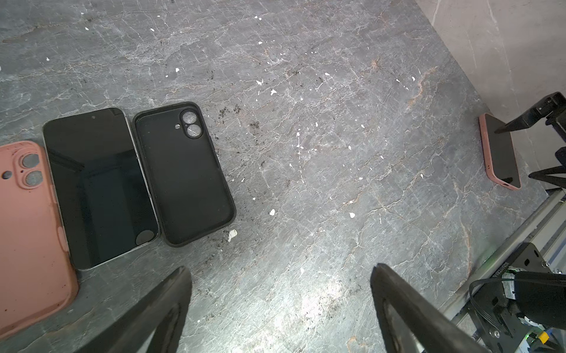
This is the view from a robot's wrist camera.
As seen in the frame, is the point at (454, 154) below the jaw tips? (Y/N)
N.
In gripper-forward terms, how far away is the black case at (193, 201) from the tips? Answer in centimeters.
12.2 cm forward.
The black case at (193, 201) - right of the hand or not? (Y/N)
N
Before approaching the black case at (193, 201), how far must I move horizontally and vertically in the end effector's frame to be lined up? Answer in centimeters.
9.7 cm left, 4.4 cm down.
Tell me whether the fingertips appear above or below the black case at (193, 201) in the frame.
Below.
